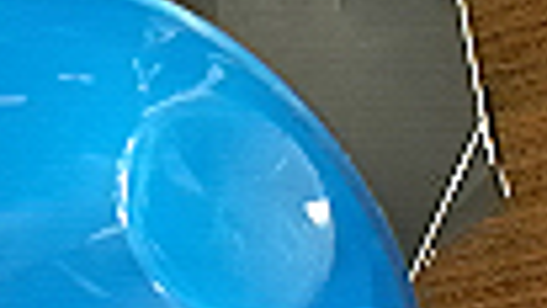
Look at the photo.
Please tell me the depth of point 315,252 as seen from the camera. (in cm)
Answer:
16
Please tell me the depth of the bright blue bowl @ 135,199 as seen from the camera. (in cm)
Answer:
19
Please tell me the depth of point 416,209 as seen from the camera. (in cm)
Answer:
40
